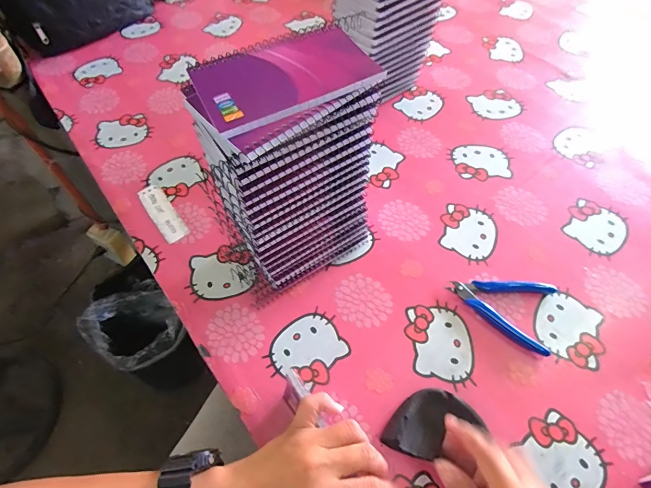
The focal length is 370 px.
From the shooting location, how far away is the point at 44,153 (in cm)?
76.5

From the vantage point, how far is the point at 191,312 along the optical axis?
1.396 feet

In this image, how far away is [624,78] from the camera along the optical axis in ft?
2.20

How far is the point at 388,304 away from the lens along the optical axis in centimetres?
43.2

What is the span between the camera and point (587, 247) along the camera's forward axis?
47.7cm

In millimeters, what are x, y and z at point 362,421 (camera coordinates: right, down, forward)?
(37, 179, 366)

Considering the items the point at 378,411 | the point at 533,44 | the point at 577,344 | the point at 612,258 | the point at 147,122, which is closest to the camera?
the point at 378,411

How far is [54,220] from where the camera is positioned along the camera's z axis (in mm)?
1523

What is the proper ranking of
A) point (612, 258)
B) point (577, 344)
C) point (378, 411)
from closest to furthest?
point (378, 411)
point (577, 344)
point (612, 258)

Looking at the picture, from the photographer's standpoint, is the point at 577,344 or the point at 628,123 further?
the point at 628,123

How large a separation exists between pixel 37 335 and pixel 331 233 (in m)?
1.31

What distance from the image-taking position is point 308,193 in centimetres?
33.9

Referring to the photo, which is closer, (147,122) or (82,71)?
(147,122)

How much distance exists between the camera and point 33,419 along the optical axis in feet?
3.94

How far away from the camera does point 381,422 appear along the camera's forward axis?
0.36 m

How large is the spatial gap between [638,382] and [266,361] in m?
0.39

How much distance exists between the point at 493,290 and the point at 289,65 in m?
0.33

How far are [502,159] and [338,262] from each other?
0.998ft

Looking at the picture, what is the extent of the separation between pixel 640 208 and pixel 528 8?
1.703ft

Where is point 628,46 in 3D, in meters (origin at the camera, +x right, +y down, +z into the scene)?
(0.577, -0.376, 0.736)

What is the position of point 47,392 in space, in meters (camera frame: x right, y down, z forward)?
(-0.955, 0.512, 1.228)

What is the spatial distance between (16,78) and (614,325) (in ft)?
3.15
